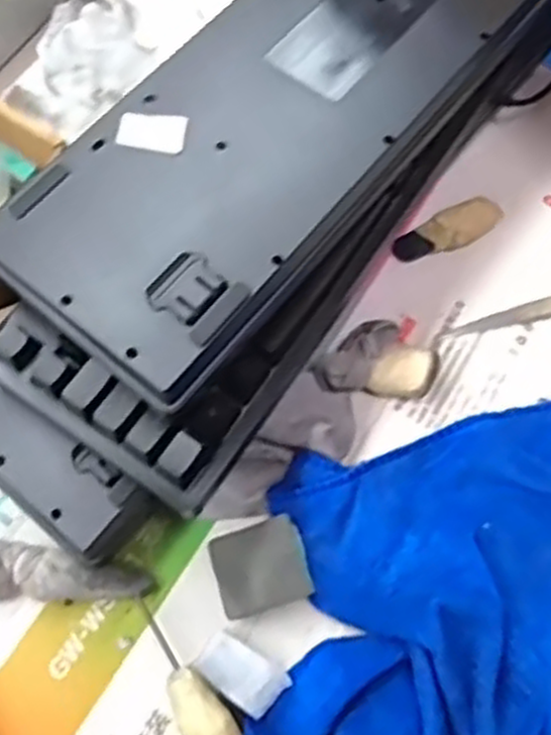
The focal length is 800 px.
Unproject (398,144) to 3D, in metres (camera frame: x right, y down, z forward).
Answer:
(0.061, -0.110, 0.386)

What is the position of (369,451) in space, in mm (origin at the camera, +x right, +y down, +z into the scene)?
(52, 45, 449)

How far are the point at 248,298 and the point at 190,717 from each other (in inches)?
7.69

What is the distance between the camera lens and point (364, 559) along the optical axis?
415mm

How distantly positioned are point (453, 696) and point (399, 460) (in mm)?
111

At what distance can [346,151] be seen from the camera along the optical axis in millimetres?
383

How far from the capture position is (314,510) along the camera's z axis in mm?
420

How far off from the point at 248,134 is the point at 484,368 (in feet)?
0.62

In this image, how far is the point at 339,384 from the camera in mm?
437

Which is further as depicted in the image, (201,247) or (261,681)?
(261,681)

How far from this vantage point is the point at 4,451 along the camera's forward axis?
40.8 cm

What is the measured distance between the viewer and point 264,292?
0.36 m

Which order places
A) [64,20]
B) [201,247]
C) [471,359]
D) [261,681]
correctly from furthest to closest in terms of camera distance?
1. [64,20]
2. [471,359]
3. [261,681]
4. [201,247]

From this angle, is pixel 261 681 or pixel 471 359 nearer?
pixel 261 681

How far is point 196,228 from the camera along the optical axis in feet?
1.21

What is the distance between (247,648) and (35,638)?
106 mm

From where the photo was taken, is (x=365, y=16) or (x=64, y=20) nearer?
(x=365, y=16)

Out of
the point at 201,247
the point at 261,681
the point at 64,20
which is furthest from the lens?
the point at 64,20

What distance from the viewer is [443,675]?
0.38 metres

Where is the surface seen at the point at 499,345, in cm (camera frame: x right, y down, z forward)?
(12.9, -1.3, 46.3)

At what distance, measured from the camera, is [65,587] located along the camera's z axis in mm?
412

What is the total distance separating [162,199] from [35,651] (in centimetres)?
23.4

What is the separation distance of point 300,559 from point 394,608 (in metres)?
0.05
